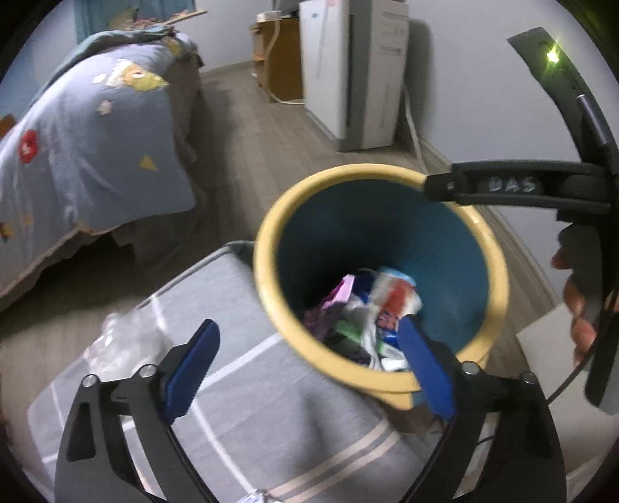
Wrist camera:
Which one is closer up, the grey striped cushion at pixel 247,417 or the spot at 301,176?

grey striped cushion at pixel 247,417

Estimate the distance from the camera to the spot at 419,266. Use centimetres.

34.9

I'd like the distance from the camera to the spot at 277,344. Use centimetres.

19.2

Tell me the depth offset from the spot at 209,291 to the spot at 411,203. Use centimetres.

6.8

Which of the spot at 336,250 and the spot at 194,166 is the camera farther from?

spot at 194,166

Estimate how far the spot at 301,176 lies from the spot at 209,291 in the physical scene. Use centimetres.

54.7

